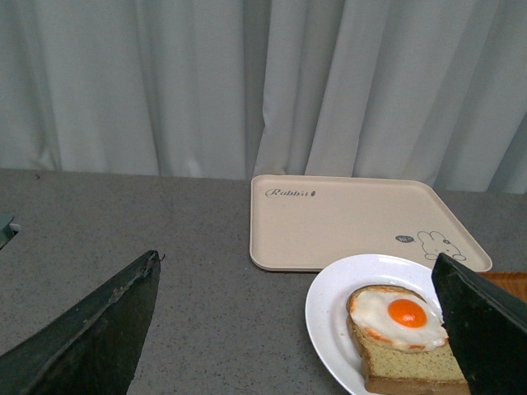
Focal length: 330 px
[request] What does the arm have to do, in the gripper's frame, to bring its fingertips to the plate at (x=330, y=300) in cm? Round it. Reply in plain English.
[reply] 7 cm to the right, 25 cm down and 22 cm forward in the gripper frame.
